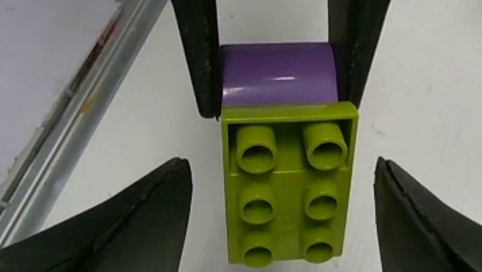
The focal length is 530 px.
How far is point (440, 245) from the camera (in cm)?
8.7
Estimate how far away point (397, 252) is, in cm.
11.8
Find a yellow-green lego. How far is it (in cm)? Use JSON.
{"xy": [286, 153], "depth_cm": 12.8}
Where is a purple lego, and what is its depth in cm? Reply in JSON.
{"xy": [281, 72], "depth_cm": 14.1}
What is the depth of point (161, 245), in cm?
12.1
